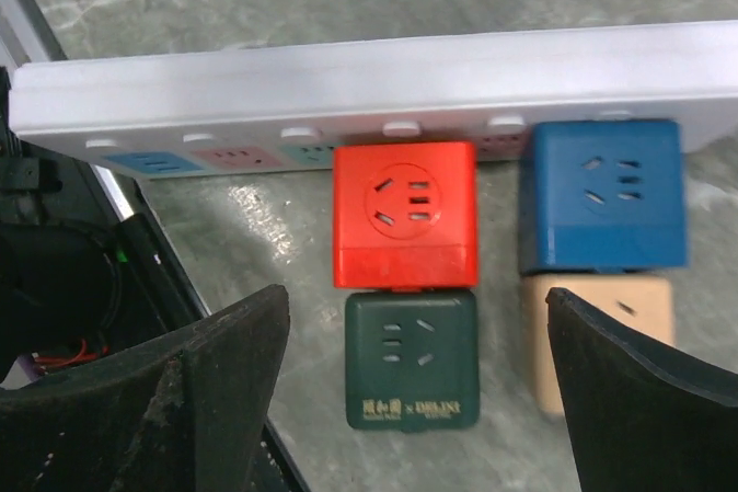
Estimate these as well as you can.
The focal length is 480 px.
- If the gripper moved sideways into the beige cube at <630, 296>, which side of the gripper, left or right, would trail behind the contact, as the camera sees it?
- Left.
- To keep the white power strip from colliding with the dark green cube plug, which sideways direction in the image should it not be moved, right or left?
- Right.
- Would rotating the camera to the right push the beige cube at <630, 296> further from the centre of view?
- No.
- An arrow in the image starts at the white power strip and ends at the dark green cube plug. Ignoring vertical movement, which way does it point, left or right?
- Right.
